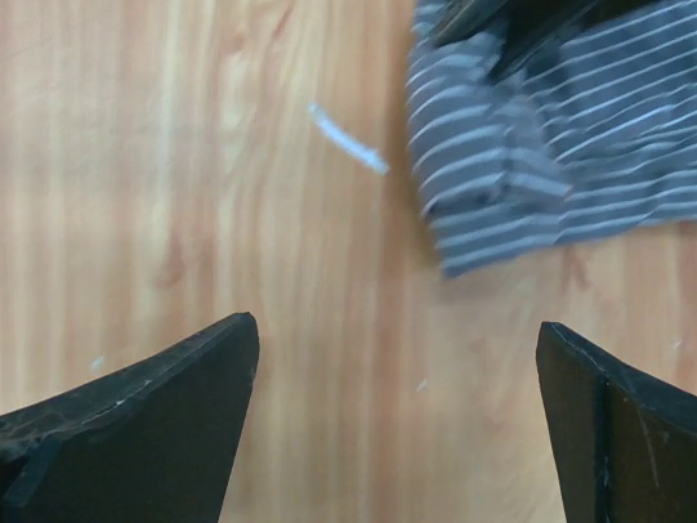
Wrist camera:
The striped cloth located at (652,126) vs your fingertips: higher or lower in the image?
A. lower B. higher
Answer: B
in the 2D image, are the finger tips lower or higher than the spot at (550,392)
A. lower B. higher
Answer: B
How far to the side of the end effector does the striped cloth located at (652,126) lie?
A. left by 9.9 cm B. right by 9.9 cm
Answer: B
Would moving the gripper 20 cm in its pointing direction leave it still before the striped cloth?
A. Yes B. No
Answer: B
